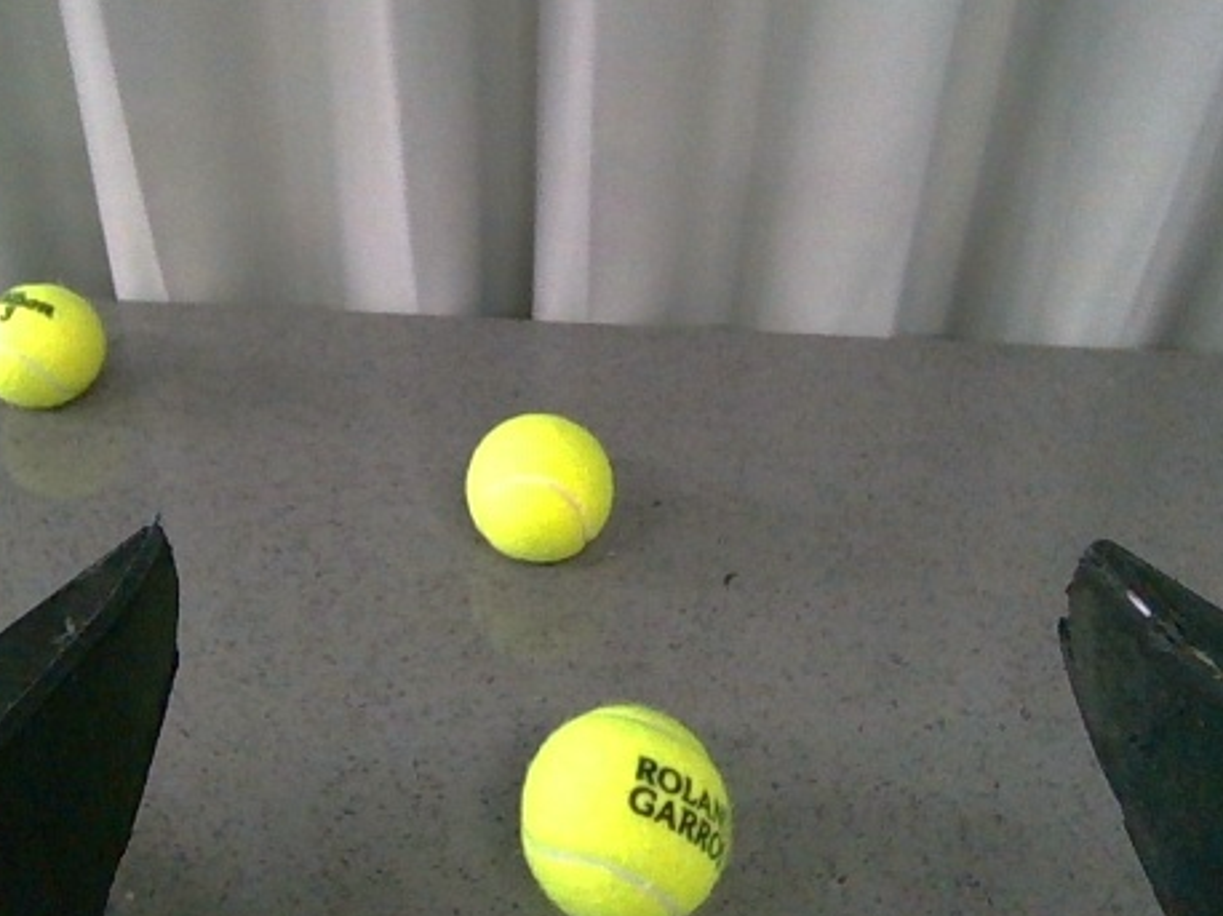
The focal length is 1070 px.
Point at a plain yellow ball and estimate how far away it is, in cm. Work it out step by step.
Location: (538, 484)
Edge pixels: (465, 487), (615, 487)
Span in pixels = 615 - 465 = 150 px
Real span: about 6.8 cm
Distance = focal length * real span / span in pixels = 1070 * 6.8 / 150 = 48.5 cm
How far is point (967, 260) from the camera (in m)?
0.69
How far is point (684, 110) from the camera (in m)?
0.63
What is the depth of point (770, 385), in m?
0.63
